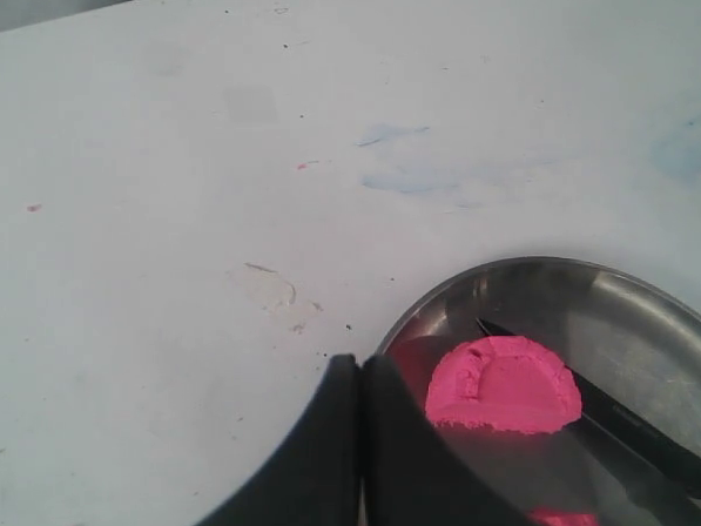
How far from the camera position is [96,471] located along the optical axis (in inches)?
9.89

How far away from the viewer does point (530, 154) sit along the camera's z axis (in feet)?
1.31

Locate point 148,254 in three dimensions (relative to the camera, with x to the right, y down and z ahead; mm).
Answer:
(-106, -5, 304)

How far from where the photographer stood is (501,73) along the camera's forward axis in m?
0.44

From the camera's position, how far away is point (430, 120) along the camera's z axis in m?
0.40

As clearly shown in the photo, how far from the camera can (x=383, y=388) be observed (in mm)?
101

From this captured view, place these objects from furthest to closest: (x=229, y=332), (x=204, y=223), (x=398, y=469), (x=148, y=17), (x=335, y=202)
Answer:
1. (x=148, y=17)
2. (x=335, y=202)
3. (x=204, y=223)
4. (x=229, y=332)
5. (x=398, y=469)

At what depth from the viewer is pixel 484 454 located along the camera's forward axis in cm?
28.8

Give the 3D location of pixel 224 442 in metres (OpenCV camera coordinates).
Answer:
(-0.057, 0.081, 0.267)

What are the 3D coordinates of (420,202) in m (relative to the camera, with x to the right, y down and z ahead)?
(0.044, -0.038, 0.359)

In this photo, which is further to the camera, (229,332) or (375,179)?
(375,179)

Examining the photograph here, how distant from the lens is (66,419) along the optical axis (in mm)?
258

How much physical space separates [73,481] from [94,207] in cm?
13.8

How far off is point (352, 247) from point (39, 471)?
183 millimetres

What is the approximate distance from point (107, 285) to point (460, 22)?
0.34 m

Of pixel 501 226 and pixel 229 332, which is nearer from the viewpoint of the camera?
pixel 229 332

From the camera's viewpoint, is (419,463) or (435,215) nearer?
(419,463)

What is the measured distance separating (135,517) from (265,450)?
0.06 m

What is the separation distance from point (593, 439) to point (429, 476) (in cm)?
26.5

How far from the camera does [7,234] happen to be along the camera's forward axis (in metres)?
0.29

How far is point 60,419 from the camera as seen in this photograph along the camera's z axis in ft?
0.85

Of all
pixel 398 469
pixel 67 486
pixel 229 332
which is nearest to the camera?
pixel 398 469

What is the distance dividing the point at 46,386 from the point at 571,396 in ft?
0.80
